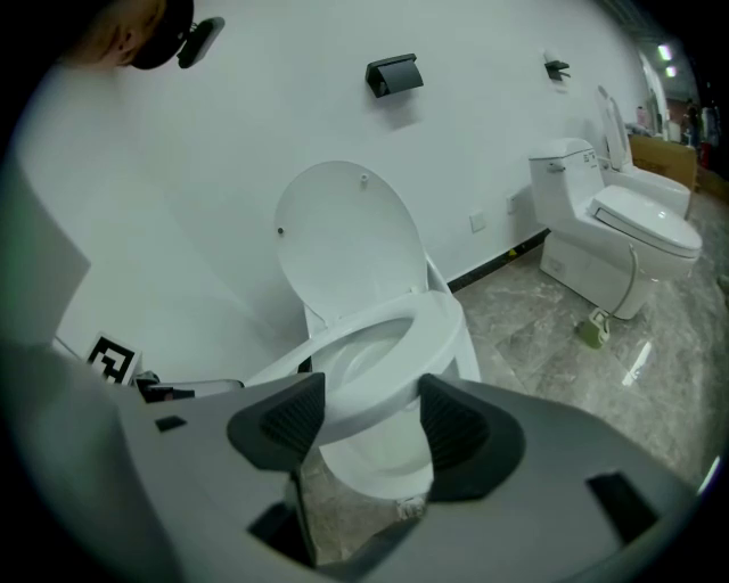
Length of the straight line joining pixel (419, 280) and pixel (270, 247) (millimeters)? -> Best guess: 650 mm.
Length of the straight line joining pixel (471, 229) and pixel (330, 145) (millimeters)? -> Best guess: 725 mm.
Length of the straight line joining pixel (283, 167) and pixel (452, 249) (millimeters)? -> Best guess: 836 mm.
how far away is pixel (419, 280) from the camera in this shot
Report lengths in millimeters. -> About 424 mm.
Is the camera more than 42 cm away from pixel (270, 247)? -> yes
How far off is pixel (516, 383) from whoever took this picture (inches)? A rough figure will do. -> 18 in, roughly.
